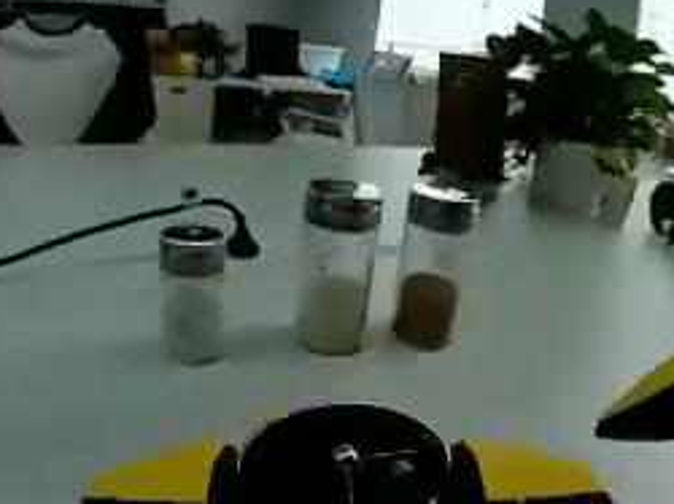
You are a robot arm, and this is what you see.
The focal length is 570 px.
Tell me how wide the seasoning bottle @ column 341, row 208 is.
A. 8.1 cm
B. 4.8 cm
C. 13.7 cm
B
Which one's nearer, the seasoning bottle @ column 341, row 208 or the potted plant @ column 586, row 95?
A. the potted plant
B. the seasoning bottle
B
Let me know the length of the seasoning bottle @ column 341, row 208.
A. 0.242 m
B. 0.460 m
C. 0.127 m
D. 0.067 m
C
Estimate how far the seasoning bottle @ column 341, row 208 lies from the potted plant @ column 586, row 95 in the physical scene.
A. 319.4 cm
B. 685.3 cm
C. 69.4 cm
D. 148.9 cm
C
